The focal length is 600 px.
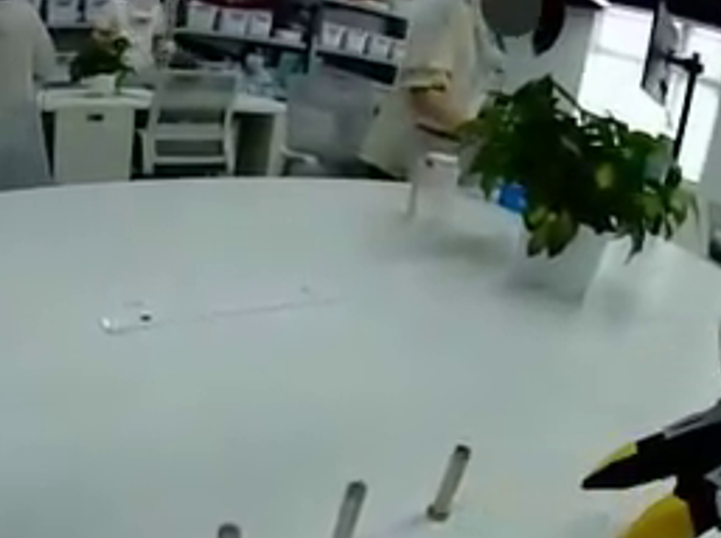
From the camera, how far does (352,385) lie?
1.754ft

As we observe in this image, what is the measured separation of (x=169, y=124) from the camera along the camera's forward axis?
297.0 centimetres

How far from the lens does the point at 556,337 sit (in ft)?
2.490

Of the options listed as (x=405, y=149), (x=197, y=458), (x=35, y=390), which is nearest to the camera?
(x=197, y=458)

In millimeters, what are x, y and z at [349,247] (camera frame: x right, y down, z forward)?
(-18, -34, 939)

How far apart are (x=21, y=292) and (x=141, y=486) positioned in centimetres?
35.1

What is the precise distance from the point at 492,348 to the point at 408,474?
0.941ft

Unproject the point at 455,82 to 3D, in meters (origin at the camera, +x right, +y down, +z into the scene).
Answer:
(0.271, -0.531, 1.604)

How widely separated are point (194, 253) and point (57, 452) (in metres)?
0.451

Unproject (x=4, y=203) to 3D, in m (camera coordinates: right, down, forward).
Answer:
(-0.603, -0.140, 0.891)

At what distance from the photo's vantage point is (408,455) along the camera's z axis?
44.9 centimetres

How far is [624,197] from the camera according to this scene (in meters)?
0.833

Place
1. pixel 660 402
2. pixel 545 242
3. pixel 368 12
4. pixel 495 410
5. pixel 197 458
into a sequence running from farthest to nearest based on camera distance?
1. pixel 368 12
2. pixel 545 242
3. pixel 660 402
4. pixel 495 410
5. pixel 197 458

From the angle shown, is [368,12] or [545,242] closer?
[545,242]

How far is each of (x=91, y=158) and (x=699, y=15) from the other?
564.5cm

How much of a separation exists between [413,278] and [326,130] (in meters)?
2.165

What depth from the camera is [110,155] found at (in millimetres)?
2805

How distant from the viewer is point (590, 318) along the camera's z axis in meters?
0.870

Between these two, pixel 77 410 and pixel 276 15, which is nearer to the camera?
pixel 77 410

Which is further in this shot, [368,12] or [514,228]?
[368,12]

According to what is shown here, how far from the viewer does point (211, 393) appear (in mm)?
473

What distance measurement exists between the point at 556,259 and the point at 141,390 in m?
0.682

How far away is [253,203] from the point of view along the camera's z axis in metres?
1.101
